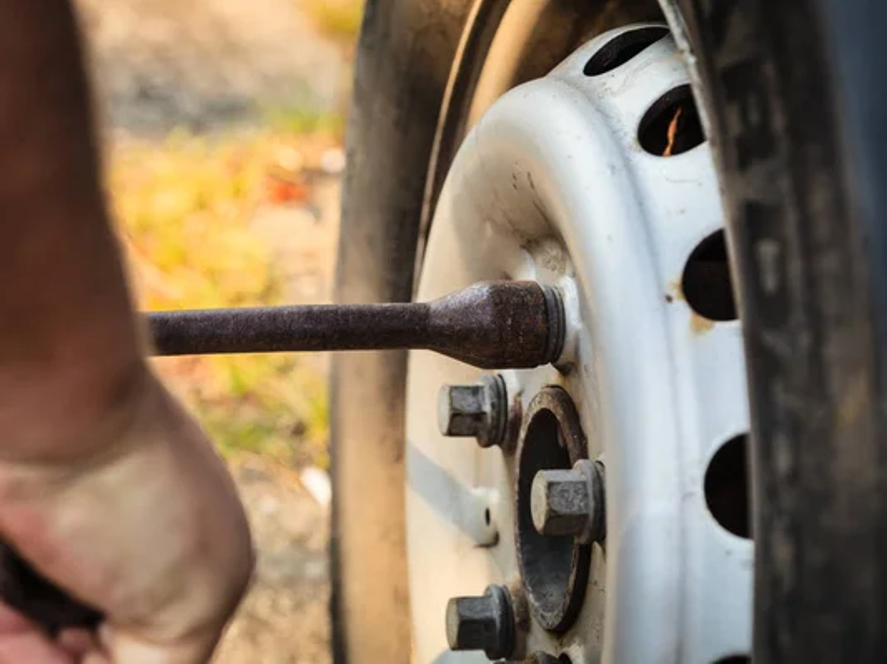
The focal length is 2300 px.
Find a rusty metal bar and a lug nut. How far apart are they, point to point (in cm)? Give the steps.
Rusty metal bar: pixel (383, 328), depth ≈ 78.5 cm
Lug nut: pixel (569, 501), depth ≈ 72.2 cm
Gap across the image ≈ 8.2 cm
Depth gap = 78.5 - 72.2 = 6.3 cm
Distance = sqrt(gap across the image^2 + depth gap^2) = sqrt(8.2^2 + 6.3^2) = 10.3 cm
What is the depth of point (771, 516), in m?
0.58
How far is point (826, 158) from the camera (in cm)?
56.5
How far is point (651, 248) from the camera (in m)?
0.69
